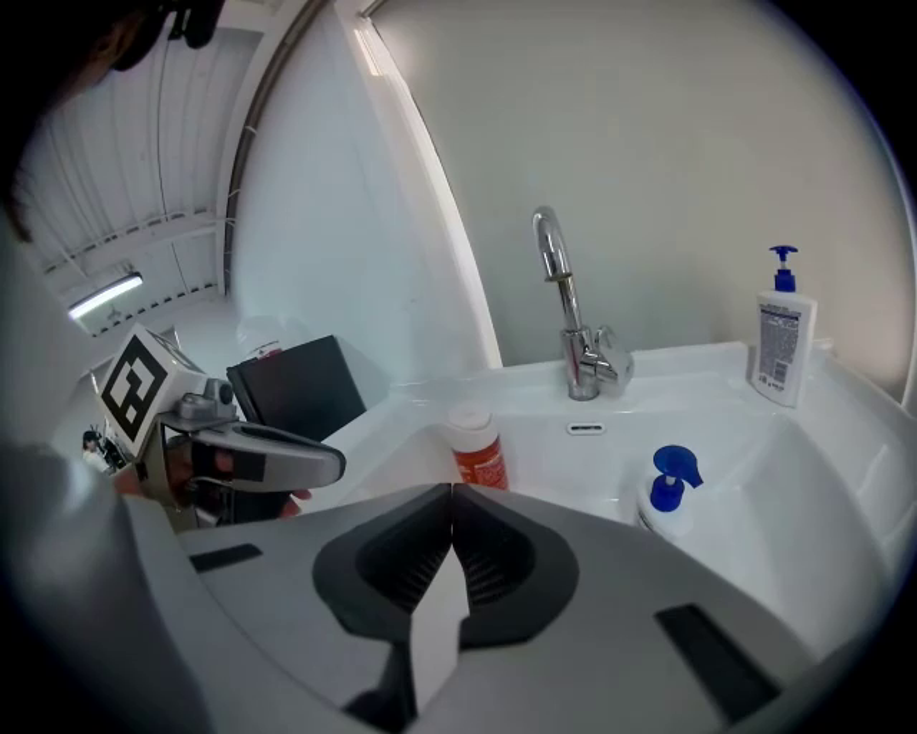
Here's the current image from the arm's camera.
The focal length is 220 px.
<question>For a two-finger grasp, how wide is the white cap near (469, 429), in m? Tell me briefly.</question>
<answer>Around 0.052 meters, I'd say.</answer>
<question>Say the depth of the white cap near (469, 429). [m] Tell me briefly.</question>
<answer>The depth is 0.213 meters.</answer>
